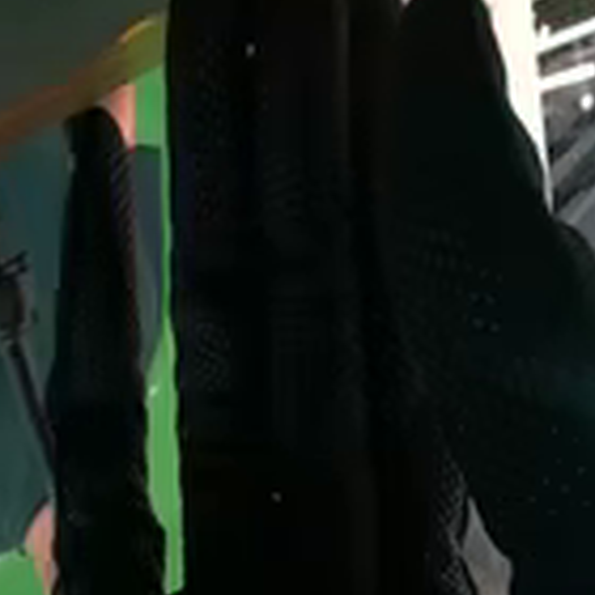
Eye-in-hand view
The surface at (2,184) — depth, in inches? 23.8 inches or so.
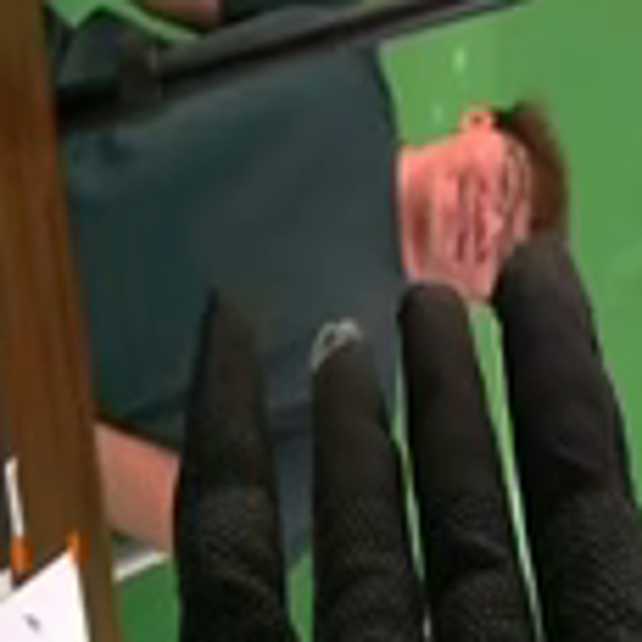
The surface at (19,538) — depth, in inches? 14.7 inches or so.
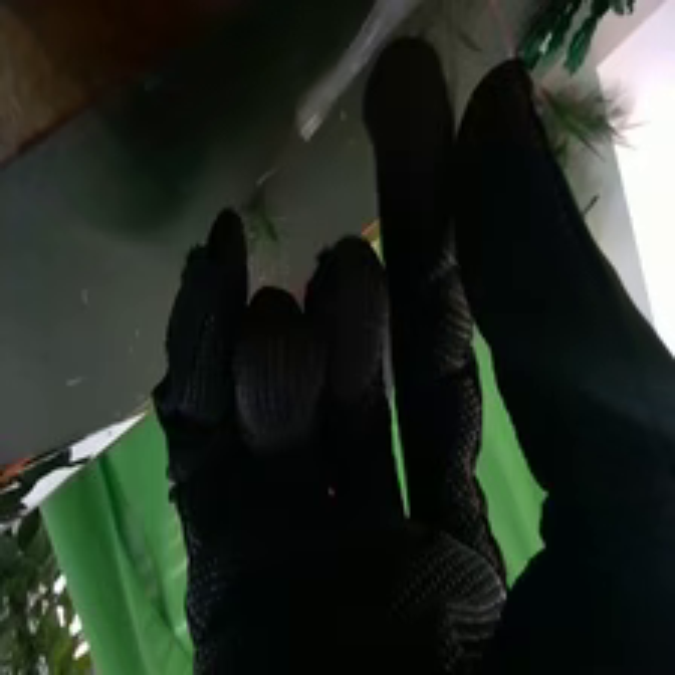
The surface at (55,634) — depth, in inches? 92.4 inches or so.
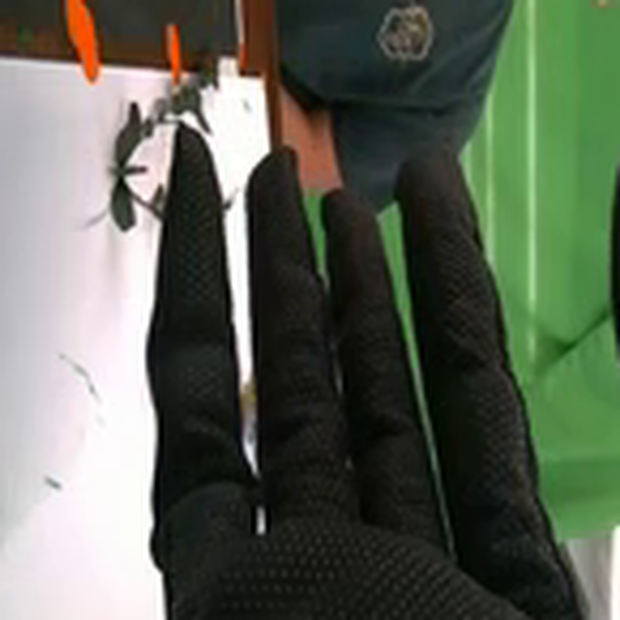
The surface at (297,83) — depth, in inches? 31.5 inches or so.
